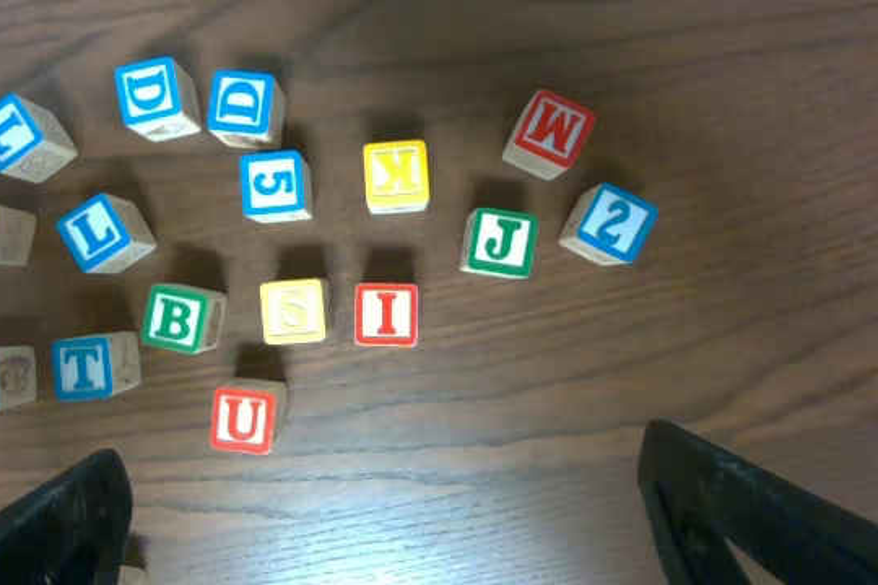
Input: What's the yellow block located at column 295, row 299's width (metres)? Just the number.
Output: 0.033
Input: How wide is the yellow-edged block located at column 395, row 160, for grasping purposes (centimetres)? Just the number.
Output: 3.0
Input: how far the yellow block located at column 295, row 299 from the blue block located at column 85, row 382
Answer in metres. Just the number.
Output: 0.114
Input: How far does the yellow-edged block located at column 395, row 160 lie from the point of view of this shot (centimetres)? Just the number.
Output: 25.4
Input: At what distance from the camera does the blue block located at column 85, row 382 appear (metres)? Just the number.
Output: 0.263
